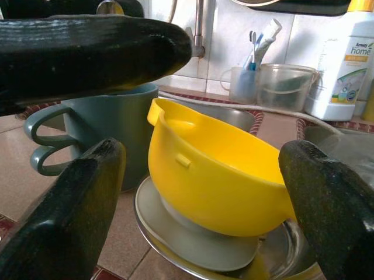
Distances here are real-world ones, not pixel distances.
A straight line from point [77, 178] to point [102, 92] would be 3 centimeters long.
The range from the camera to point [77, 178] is 6 centimeters.
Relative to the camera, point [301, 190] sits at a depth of 8 centimeters.
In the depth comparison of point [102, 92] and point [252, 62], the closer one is point [102, 92].
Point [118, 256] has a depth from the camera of 16 centimeters.
